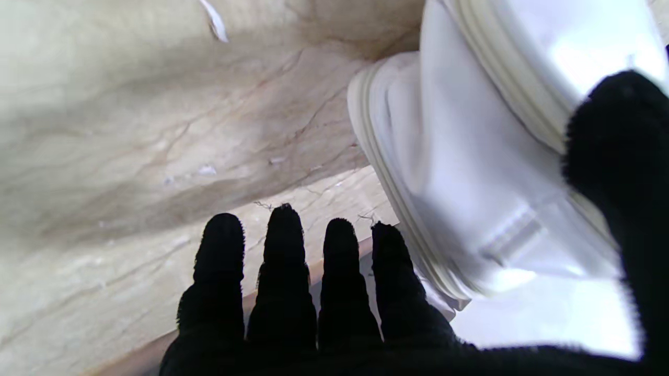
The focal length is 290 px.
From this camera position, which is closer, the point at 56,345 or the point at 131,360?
the point at 56,345

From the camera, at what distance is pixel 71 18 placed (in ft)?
0.270

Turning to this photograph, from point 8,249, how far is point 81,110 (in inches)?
3.77

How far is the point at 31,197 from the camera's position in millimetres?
123

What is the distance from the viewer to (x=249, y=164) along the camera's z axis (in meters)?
0.185

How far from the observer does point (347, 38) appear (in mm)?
143

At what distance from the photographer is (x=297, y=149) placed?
0.198m

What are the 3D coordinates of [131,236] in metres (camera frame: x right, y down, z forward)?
(-0.130, 0.032, 0.182)

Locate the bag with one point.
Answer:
(471, 157)

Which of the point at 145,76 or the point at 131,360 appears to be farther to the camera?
the point at 131,360

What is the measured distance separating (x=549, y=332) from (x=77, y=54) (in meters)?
0.816

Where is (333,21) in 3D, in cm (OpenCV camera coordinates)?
(0.0, -7.6, 13.1)

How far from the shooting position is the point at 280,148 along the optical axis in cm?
18.9

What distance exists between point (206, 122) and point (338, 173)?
0.144 metres

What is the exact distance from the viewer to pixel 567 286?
27.50 inches

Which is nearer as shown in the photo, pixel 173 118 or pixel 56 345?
pixel 173 118

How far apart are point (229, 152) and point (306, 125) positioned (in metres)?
0.050

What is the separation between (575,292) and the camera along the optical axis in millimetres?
696
